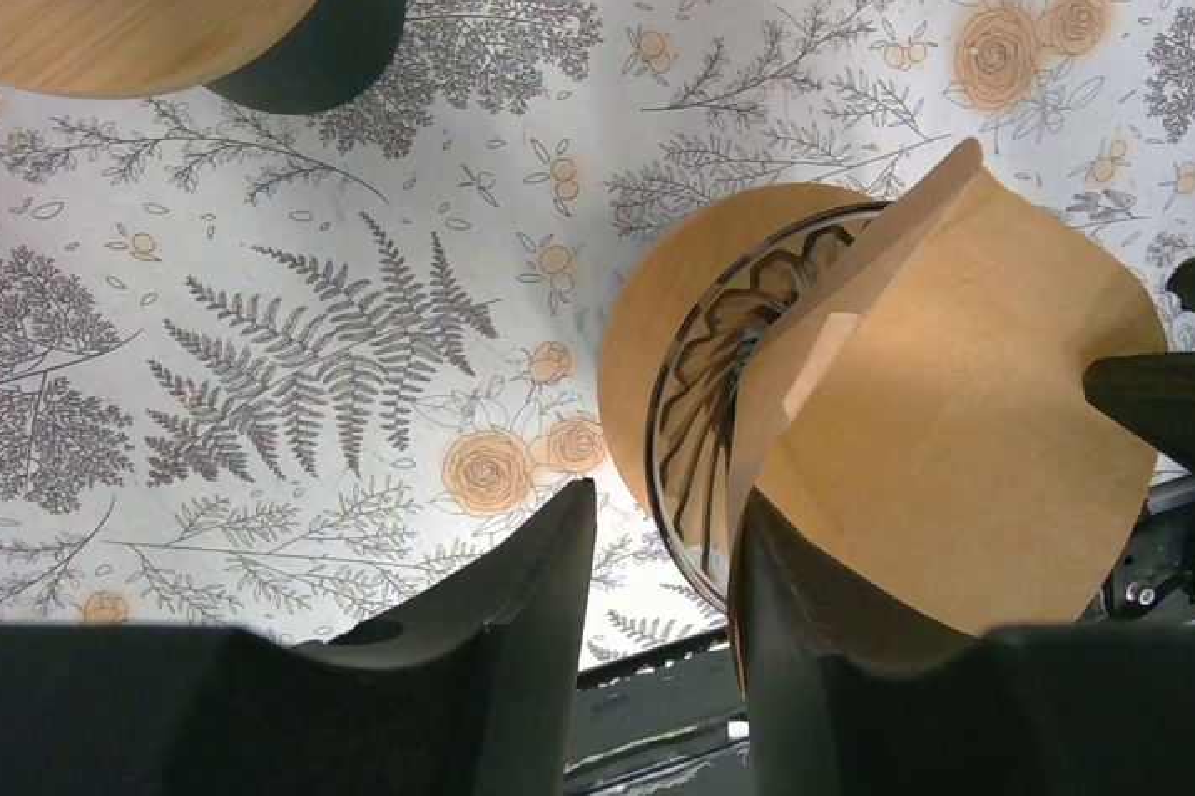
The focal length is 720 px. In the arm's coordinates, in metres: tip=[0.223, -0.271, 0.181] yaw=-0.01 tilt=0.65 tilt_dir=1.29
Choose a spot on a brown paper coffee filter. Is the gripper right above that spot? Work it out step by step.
Brown paper coffee filter: pixel (948, 470)
Spot straight below the gripper: (619, 409)
Gap right in the picture ≈ 0.066 m
Gap up in the picture ≈ 0.001 m
Picture right, in the arm's axes = (cos(yaw), sin(yaw)) = (cos(-0.01), sin(-0.01)) = (1.000, -0.010)
Picture up, in the arm's axes = (-sin(yaw), cos(yaw)) = (0.010, 1.000)
Move = gap right × picture right + gap up × picture up = 0.066 × (1.000, -0.010) + 0.001 × (0.010, 1.000) = (0.066, 0.000) m
New position = tip + move = (0.223, -0.271) + (0.066, 0.000) = (0.289, -0.271) m
Length of the move = √(0.066² + 0.000²) = 0.066 m
Lined up (within 0.02 m)? 0.066 ≥ 0.02, so no
